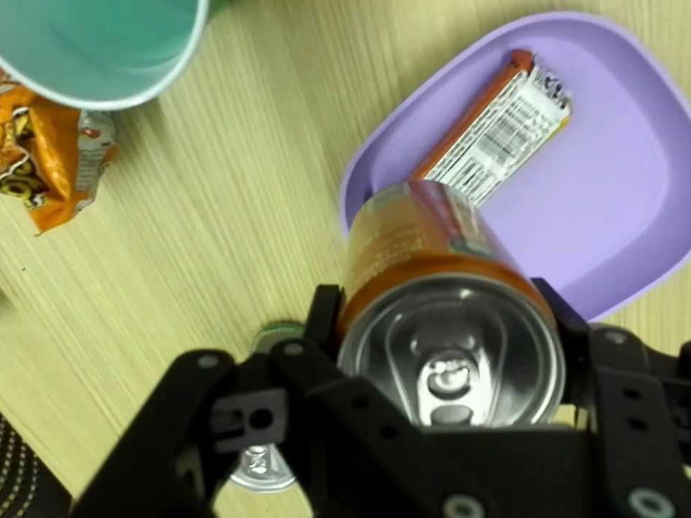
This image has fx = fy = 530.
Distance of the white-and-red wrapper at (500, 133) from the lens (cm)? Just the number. 27.5
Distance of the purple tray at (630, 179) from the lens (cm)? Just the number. 31.4
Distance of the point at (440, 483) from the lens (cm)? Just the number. 7.2
